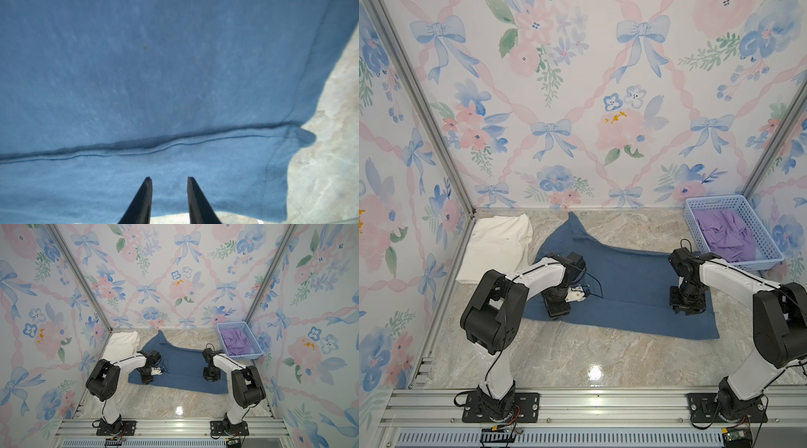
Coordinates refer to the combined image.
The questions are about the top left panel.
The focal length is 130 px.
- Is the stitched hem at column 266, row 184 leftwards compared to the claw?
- No
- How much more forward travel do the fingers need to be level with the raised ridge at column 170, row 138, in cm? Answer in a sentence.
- The along-axis distance from the fingertips to the raised ridge at column 170, row 138 works out to 2.3cm.
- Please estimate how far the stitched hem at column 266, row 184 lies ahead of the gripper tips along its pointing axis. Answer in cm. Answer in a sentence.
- Along the gripper's pointing direction, the stitched hem at column 266, row 184 lies ahead of the fingertips by 2.7cm.
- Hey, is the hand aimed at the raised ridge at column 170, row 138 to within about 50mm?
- Yes
